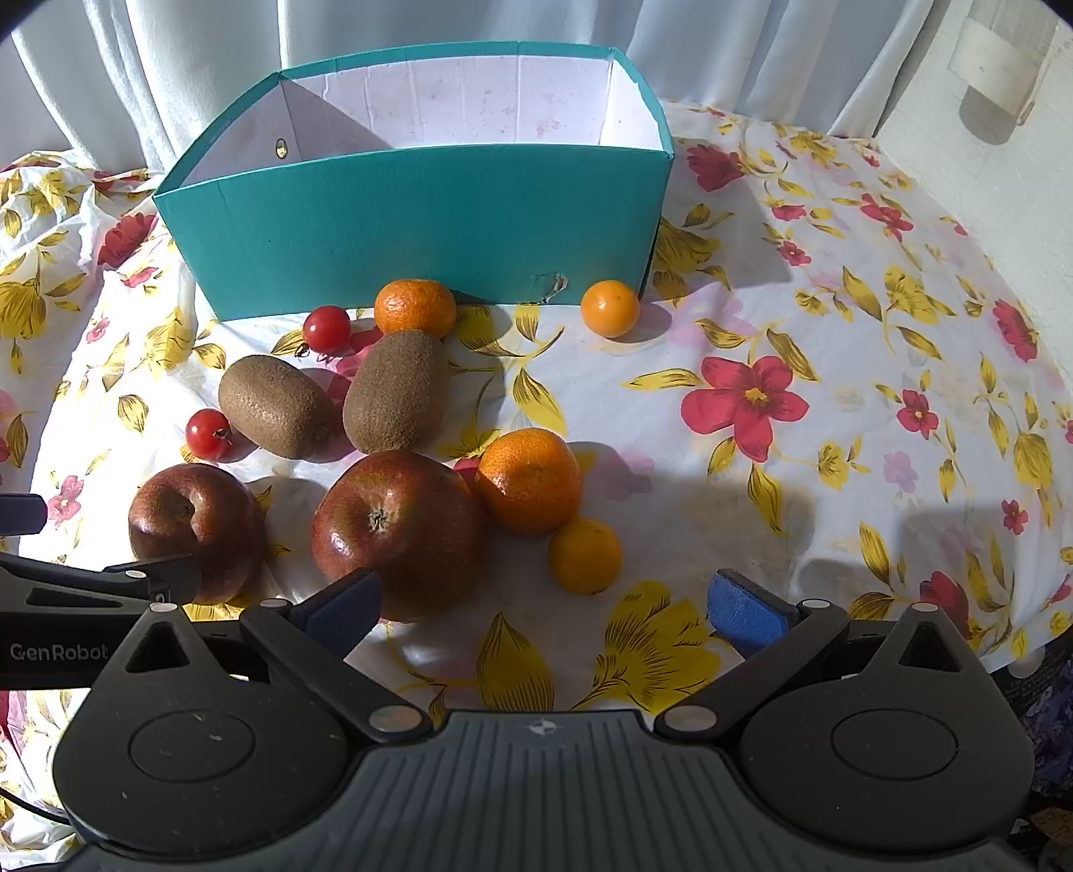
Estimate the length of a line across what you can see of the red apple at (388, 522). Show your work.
Actual size ≈ 6.4 cm
Edges: (334, 484), (475, 584)
Apparent size = sqrt((475 - 334)^2 + (584 - 484)^2) = 173 px
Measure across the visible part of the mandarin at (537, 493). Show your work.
Actual size ≈ 4.5 cm
Edges: (500, 436), (559, 526)
Apparent size = sqrt((559 - 500)^2 + (526 - 436)^2) = 108 px
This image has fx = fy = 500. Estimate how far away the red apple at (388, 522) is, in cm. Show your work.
Depth = focal length * actual size / apparent size = 500 * 6.4 / 173 = 18.5 cm
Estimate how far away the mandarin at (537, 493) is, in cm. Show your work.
Depth = focal length * actual size / apparent size = 500 * 4.5 / 108 = 20.8 cm
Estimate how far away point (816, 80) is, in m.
0.419
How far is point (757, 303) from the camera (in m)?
0.305
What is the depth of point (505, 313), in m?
0.286
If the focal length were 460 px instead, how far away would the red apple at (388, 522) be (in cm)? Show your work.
Depth = focal length * actual size / apparent size = 460 * 6.4 / 173 = 17.0 cm
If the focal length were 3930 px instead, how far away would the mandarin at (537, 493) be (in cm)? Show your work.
Depth = focal length * actual size / apparent size = 3930 * 4.5 / 108 = 163.8 cm
